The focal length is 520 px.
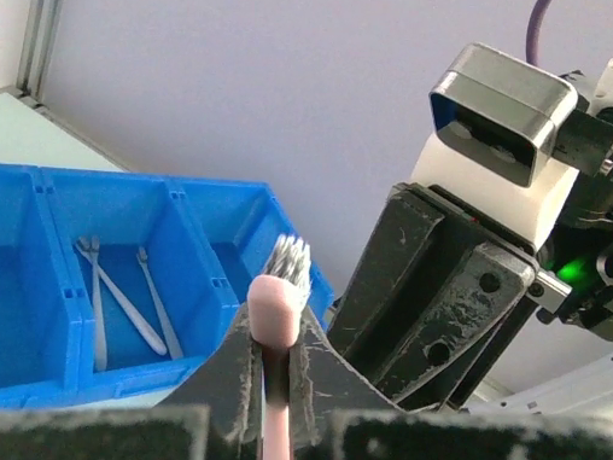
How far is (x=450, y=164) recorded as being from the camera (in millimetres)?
210

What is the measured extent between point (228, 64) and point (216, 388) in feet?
2.362

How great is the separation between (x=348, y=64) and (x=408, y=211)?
536 mm

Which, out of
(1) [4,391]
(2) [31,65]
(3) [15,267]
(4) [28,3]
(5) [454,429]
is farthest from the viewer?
(2) [31,65]

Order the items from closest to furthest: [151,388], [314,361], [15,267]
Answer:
1. [314,361]
2. [151,388]
3. [15,267]

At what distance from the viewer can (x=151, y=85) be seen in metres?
0.797

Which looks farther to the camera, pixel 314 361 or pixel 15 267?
pixel 15 267

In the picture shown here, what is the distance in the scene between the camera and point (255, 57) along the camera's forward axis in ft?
2.399

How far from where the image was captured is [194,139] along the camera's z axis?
818 millimetres

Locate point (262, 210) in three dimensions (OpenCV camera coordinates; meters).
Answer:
(-0.063, -0.027, 0.730)

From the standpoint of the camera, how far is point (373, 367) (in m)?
0.212

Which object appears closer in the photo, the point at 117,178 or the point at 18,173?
the point at 18,173

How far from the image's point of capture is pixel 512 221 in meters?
0.202

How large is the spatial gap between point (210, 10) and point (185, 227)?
0.323 meters

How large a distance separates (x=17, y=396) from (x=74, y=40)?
591 mm

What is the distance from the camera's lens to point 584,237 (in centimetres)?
28.0

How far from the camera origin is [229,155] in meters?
0.813

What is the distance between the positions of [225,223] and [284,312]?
2.103 ft

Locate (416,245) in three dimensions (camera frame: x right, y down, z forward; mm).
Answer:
(43, 6, 205)

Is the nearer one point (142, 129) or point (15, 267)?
point (15, 267)

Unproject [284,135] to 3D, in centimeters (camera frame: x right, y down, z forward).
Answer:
(-3.4, -13.8, 77.2)

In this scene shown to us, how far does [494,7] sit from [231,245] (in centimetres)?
45.8

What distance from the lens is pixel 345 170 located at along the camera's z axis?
769mm
